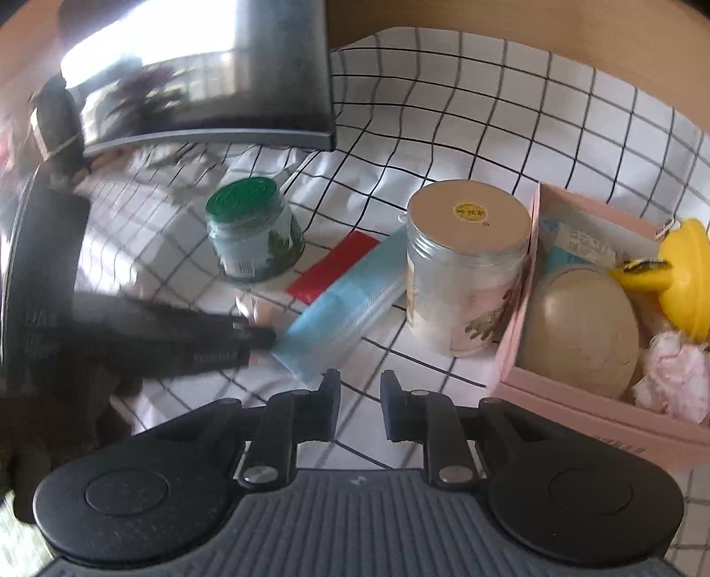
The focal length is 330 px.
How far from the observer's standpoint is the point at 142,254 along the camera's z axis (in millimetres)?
291

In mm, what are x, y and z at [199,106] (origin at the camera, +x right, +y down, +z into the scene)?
(-176, -214, 313)

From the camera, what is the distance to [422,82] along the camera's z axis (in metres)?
0.305

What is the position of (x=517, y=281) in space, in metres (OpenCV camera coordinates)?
(0.100, -0.006, 0.185)

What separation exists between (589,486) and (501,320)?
175mm

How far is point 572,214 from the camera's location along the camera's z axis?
0.243 meters

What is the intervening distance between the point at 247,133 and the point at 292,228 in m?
0.126

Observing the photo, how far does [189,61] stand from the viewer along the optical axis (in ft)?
0.908

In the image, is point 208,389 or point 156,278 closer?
point 208,389

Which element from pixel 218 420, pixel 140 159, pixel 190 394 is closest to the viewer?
pixel 218 420

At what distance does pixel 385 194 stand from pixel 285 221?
0.386ft

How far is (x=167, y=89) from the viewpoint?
12.43 inches

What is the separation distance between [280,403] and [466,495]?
0.168 ft

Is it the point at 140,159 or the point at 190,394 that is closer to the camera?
the point at 190,394

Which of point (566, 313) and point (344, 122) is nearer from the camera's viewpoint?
point (566, 313)

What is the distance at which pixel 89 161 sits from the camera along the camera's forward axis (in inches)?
22.17

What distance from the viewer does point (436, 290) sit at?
0.617ft

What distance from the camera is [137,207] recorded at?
341 millimetres

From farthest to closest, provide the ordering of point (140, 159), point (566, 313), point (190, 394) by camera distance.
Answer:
point (140, 159) > point (190, 394) > point (566, 313)

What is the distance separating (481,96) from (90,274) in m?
0.501

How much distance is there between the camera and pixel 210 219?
0.247 metres

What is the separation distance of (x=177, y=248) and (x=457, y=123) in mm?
316

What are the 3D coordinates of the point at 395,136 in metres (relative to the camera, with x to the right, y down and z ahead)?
(0.047, -0.168, 0.331)
